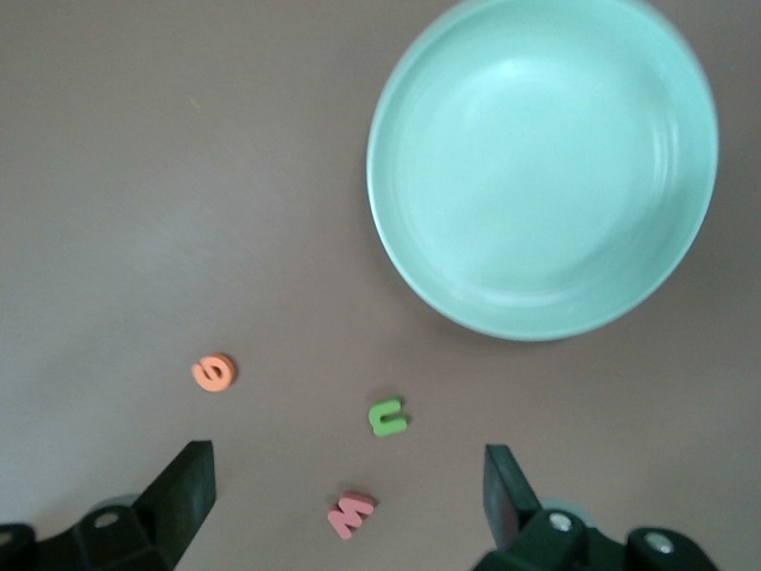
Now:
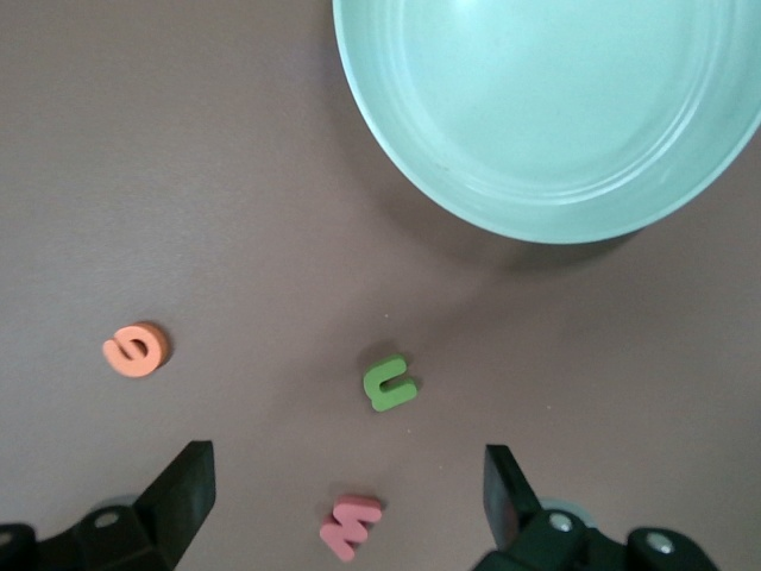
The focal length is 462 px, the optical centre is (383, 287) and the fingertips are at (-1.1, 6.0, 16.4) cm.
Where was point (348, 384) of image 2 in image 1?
[358, 414]
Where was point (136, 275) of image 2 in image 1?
[218, 322]
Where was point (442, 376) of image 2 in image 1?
[428, 416]
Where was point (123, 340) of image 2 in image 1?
[205, 366]
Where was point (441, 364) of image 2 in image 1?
[427, 408]
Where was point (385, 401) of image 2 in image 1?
[383, 429]
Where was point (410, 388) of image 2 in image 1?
[402, 422]
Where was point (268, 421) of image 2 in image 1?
[297, 433]
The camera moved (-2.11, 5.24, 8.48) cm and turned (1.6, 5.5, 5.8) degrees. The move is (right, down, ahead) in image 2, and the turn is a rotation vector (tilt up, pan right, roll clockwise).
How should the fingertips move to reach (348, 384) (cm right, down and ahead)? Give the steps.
In image 1: (358, 414)
Lens distortion: small
With the camera's turn undone = (358, 414) rotated by (-1.6, -5.5, -5.8) degrees = (327, 433)
Parallax in y = 433 − 384 = 49 px
Pixels from centre = 433 − 287 = 146 px
Depth = (focal length × move down − pixels from centre × move ahead) ÷ parallax = (462 × 5.24 − 146 × 8.48) ÷ 49 = (2420.88 − 1238.08) ÷ 49 = 1182.8 ÷ 49 = 24.1 cm
Right of the camera = (x − centre x) × depth ÷ focal length = (348 − 383) × 24.1 ÷ 462 = -1.8 cm
Down from the camera = (y − centre y) × depth ÷ focal length = (384 − 287) × 24.1 ÷ 462 = 5.1 cm
Offset = (right, down, depth) − fingertips = (-1.8, 5.1, 24.1) − (-1.1, 6.0, 16.4) = (-0.7, -0.9, 7.7) cm
Would the fingertips close on that exact spot? no
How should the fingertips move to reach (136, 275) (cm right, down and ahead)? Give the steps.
In image 1: (218, 322)
Lens distortion: small
With the camera's turn undone = (218, 322) rotated by (-1.6, -5.5, -5.8) degrees = (171, 356)
Parallax in y = 356 − 275 = 81 px
Pixels from centre = 356 − 287 = 69 px
Depth = (focal length × move down − pixels from centre × move ahead) ÷ parallax = (462 × 5.24 − 69 × 8.48) ÷ 81 = (2420.88 − 585.12) ÷ 81 = 1835.76 ÷ 81 = 22.7 cm
Right of the camera ≈ -12.3 cm
Down from the camera ≈ -0.6 cm
Offset = (right, down, depth) − fingertips = (-12.3, -0.6, 22.7) − (-1.1, 6.0, 16.4) = (-11.2, -6.6, 6.3) cm
Would the fingertips close on that exact spot? no
